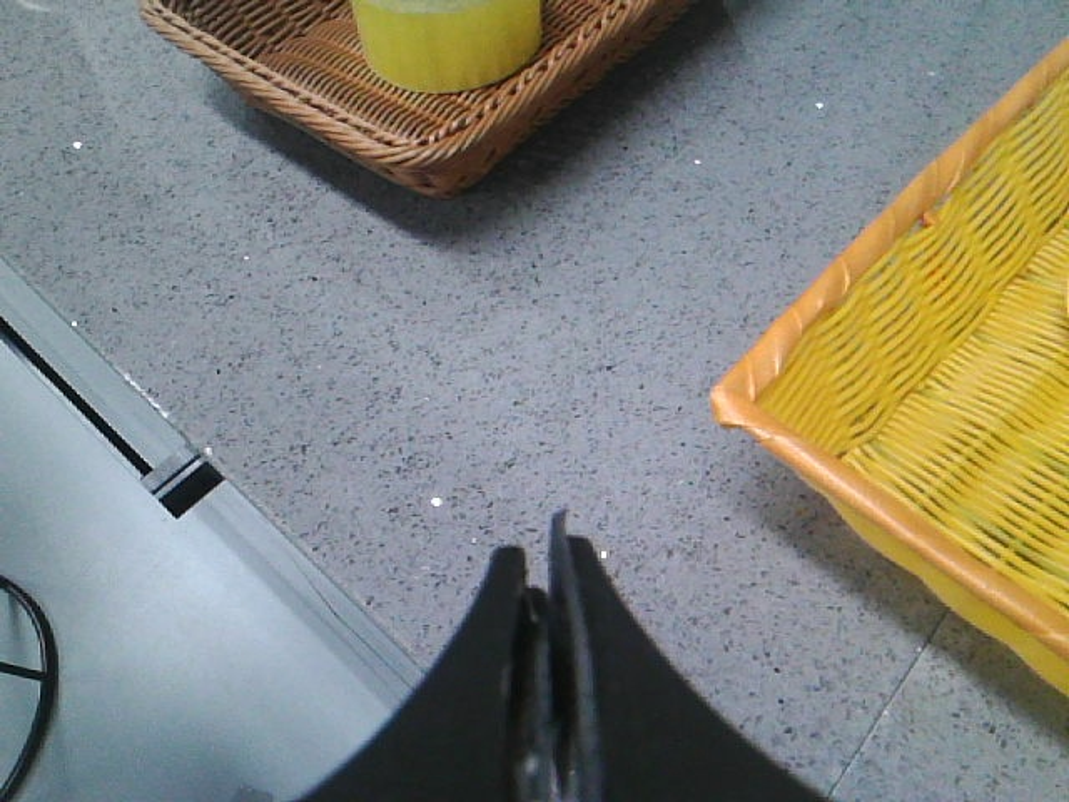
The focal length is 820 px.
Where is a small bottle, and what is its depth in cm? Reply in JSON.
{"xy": [428, 45], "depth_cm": 45.4}
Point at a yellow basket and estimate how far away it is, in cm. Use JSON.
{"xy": [907, 385], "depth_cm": 33.6}
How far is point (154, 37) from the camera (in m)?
0.561
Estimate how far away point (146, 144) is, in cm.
49.5
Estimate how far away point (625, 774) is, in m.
0.063
